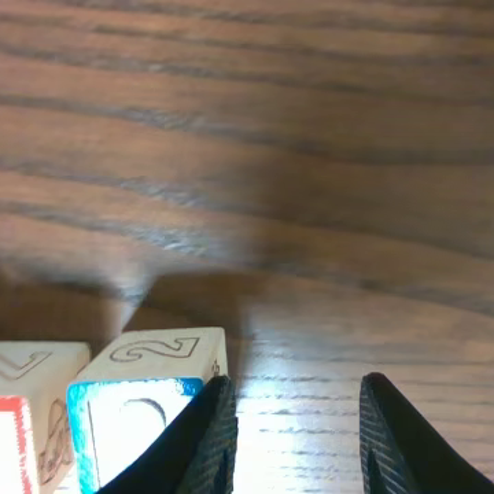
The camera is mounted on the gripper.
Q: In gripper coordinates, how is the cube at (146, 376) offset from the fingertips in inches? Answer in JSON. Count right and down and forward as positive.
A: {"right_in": -1.2, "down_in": -0.2, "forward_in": 0.1}
